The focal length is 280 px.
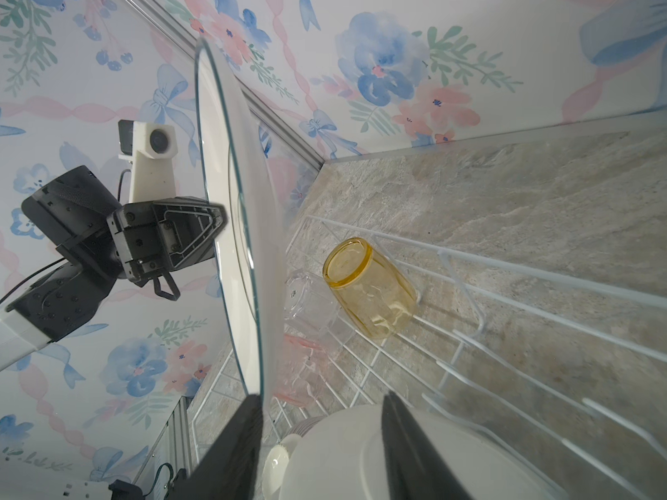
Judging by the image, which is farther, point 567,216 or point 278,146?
point 278,146

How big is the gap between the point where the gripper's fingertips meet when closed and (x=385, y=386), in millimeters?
268

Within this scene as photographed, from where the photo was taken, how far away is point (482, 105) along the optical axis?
1.256ft

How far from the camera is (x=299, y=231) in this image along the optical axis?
26.73 inches

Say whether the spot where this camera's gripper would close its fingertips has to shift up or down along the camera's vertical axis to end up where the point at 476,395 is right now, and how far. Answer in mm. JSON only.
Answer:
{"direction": "down", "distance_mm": 76}

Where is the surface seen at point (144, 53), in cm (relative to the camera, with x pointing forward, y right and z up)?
(58.8, -41.0, 39.9)

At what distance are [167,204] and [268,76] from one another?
459mm

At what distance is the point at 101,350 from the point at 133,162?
0.58 meters

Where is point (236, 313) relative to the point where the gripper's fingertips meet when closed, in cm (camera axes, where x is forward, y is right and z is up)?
(17.9, -9.1, -0.8)

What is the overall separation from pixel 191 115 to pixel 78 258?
479 mm

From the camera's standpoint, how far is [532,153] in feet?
1.10

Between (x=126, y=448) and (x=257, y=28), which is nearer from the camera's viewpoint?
(x=257, y=28)

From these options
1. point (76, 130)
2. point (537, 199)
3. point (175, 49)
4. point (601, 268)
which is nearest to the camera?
point (601, 268)

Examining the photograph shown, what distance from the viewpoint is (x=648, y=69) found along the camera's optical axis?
26.5 cm

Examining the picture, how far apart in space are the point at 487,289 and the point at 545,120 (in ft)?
0.71

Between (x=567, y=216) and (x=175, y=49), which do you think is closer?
(x=567, y=216)

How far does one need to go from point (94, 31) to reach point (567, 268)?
858mm

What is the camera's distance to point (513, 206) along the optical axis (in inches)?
12.78

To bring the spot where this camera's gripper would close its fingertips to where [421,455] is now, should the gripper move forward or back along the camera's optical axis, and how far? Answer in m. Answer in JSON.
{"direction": "back", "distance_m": 0.027}

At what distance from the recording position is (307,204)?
0.73 meters

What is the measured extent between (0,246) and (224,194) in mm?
590

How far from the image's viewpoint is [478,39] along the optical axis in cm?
31.5

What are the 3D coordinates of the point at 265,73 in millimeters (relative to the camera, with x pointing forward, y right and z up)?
(592, -147, 352)

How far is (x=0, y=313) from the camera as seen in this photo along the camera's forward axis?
0.918 ft

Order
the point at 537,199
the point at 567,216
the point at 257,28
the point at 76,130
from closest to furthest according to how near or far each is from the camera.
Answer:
the point at 567,216, the point at 537,199, the point at 257,28, the point at 76,130

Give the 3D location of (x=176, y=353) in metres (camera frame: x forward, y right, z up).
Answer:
(0.719, -0.414, -0.255)

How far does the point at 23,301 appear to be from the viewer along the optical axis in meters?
0.28
